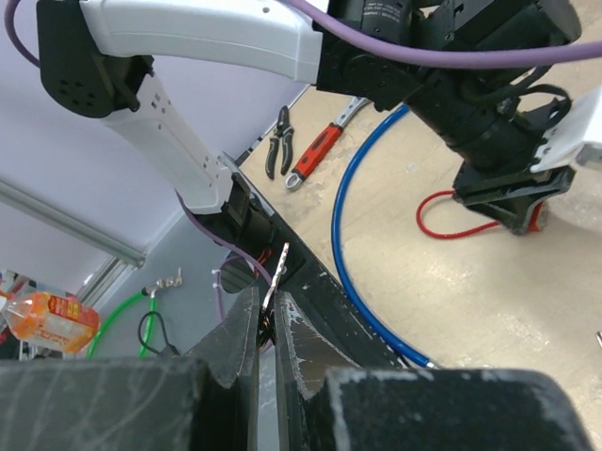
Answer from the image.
The estimated depth of point <246, 118> from the camera is 861 mm.
From where the picture was taken, point <394, 26> is about 282 mm away.
Along the viewing axis, point <54, 109> lies beyond point <241, 347> by 590 mm.
By my estimate, point <494, 185> is 358 mm from the camera.
distance from point <241, 347> to point <141, 173> is roughly 795 mm
Straight-line distance, point <394, 26> to point <54, 109>: 632 mm.
Straight-line distance, point <246, 118> to point <411, 314>: 562 mm.
Of point <141, 173> and point <411, 314>, the camera is farther from point <141, 173>.
